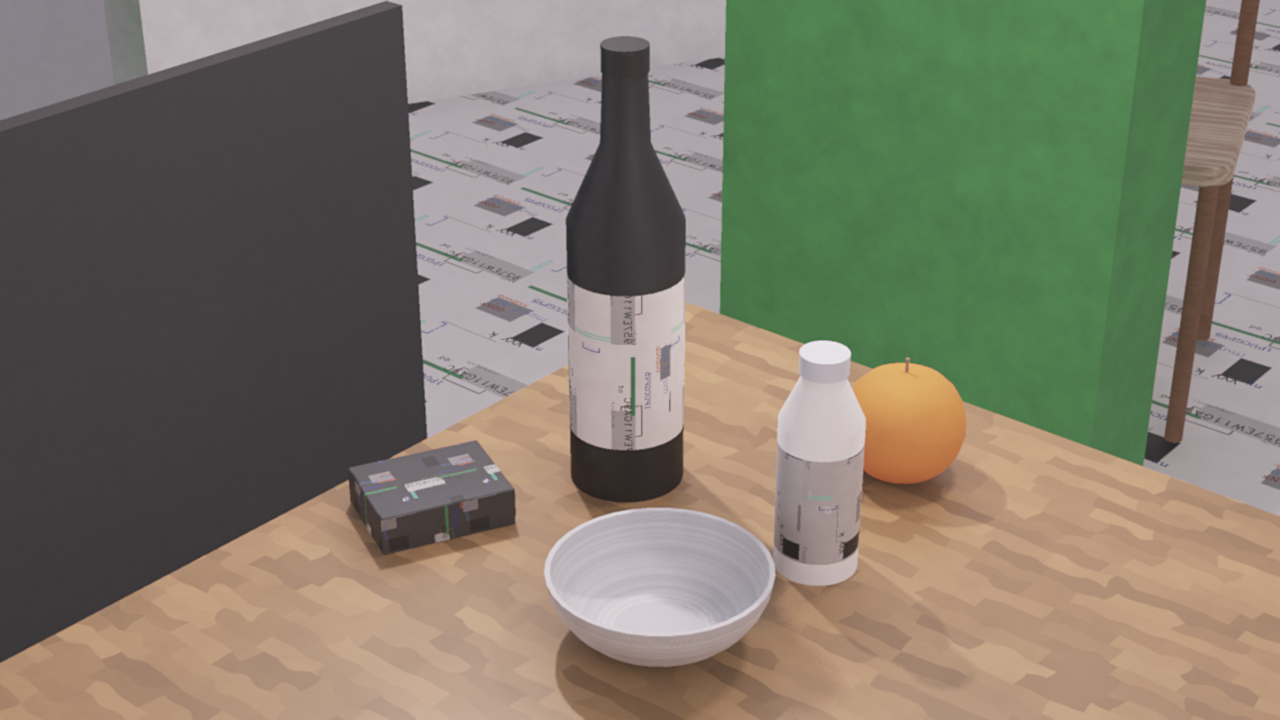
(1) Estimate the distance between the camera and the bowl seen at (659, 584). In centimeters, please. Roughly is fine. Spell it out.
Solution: one hundred nineteen centimetres
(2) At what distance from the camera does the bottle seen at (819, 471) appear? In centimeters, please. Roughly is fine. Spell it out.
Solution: one hundred seventeen centimetres
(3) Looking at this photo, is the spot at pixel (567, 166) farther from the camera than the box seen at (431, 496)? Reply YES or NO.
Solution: YES
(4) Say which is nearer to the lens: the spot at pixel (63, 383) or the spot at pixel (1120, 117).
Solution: the spot at pixel (63, 383)
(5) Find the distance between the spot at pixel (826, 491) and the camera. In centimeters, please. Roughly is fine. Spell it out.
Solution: one hundred seventeen centimetres
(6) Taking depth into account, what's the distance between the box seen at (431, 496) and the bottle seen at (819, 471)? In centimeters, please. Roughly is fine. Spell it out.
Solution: twenty-five centimetres
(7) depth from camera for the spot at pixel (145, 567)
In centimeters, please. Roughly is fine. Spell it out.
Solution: one hundred sixty-four centimetres
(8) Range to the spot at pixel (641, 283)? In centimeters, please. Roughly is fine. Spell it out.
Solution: one hundred twenty-two centimetres
